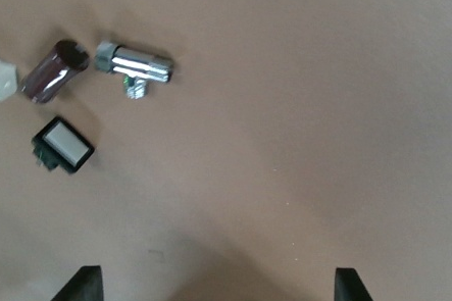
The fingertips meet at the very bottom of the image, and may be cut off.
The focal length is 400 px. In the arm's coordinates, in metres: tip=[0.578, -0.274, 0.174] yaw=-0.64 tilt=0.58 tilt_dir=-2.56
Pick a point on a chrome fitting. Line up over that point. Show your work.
Chrome fitting: pixel (133, 67)
Where the gripper would land: (279, 86)
Error right in the picture ≈ -0.112 m
Error up in the picture ≈ 0.014 m
Picture right, in the arm's axes = (cos(yaw), sin(yaw)) = (cos(-0.64), sin(-0.64)) = (0.802, -0.597)
Picture up, in the arm's axes = (-sin(yaw), cos(yaw)) = (0.597, 0.802)
Move = error right × picture right + error up × picture up = -0.112 × (0.802, -0.597) + 0.014 × (0.597, 0.802) = (-0.081, 0.078) m
Target = tip + move = (0.578, -0.274) + (-0.081, 0.078) = (0.497, -0.196) m
Length of the move = √((-0.081)² + 0.078²) = 0.112 m
Lined up to begin with (within 0.02 m)? 0.112 ≥ 0.02, so no
